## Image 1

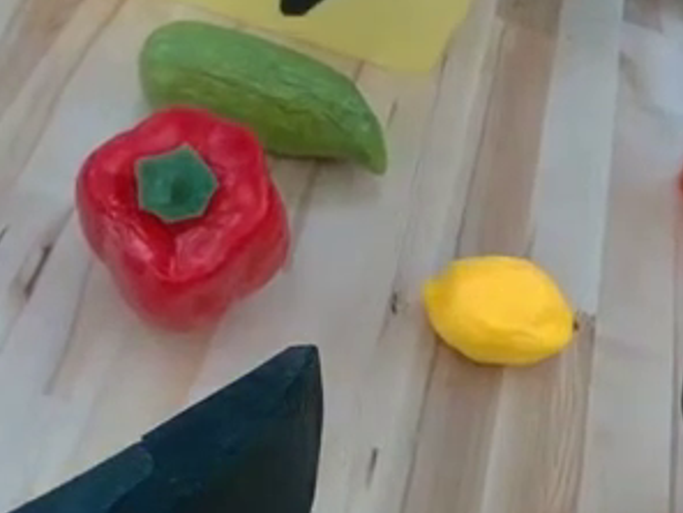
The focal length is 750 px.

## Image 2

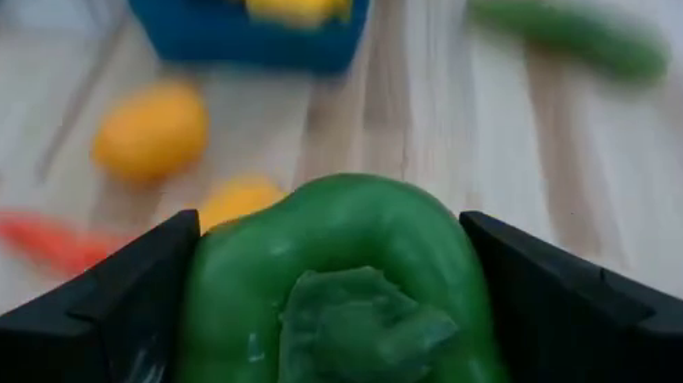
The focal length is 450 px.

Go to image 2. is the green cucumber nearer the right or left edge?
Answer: right
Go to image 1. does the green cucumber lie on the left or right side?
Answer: left
